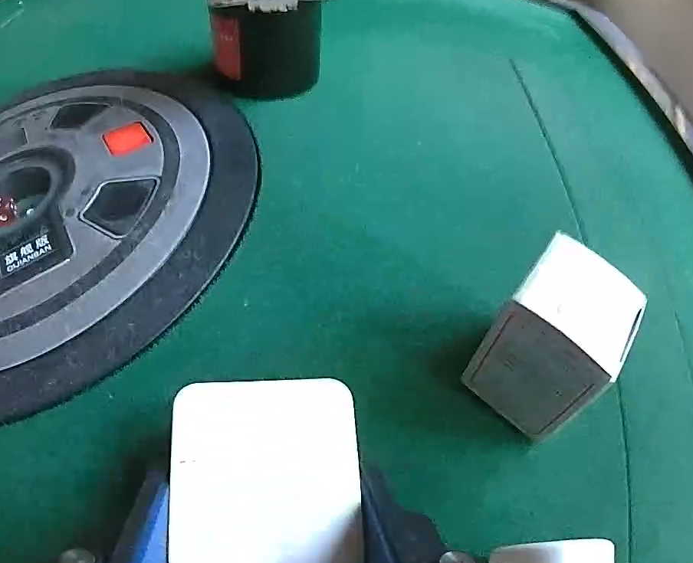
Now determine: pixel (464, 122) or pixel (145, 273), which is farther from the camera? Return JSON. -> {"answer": "pixel (464, 122)"}
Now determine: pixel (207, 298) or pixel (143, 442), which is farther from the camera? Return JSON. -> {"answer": "pixel (207, 298)"}
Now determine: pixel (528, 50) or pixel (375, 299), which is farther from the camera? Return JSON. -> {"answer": "pixel (528, 50)"}
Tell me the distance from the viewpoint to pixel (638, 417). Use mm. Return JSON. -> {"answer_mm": 150}
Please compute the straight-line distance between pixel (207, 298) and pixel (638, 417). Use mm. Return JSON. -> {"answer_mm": 167}
